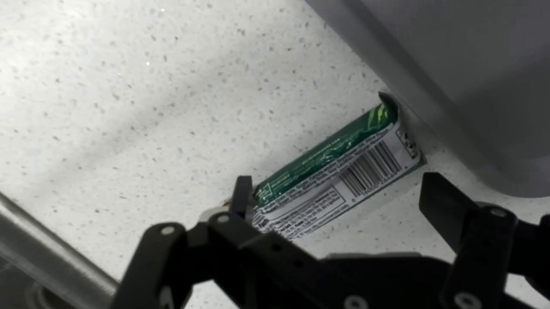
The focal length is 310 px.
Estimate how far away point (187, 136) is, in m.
0.190
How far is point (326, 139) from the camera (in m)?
0.188
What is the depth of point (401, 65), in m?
0.161
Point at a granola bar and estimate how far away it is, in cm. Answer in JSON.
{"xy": [331, 176], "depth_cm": 18.1}
